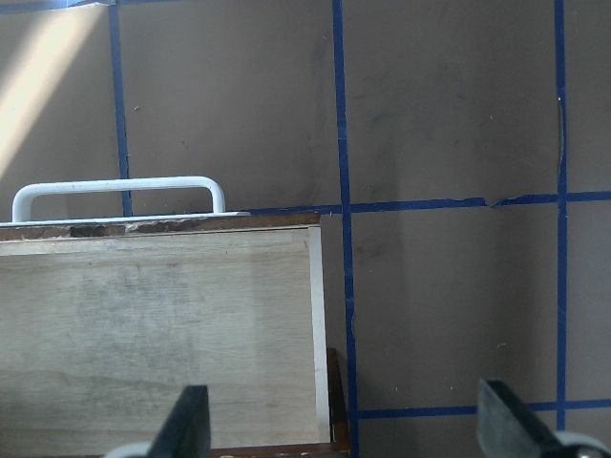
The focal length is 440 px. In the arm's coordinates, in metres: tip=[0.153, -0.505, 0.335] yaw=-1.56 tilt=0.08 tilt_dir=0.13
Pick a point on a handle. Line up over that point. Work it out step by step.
Handle: at (29, 193)
Spot straight below the gripper: (327, 301)
Gap right in the image ~ -0.232 m
Gap up in the image ~ 0.088 m
Image right, in the arm's axes = (cos(yaw), sin(yaw)) = (cos(-1.56), sin(-1.56)) = (0.011, -1.000)
Image up, in the arm's axes = (-sin(yaw), cos(yaw)) = (1.000, 0.011)
Move = gap right * image right + gap up * image up = -0.232 * (0.011, -1.000) + 0.088 * (1.000, 0.011) = (0.085, 0.233) m
Target = tip + move = (0.153, -0.505) + (0.085, 0.233) = (0.238, -0.272) m
Distance to move = sqrt(0.085**2 + 0.233**2) = 0.248 m
Lined up before the move (within 0.02 m)? 0.248 >= 0.02, so no
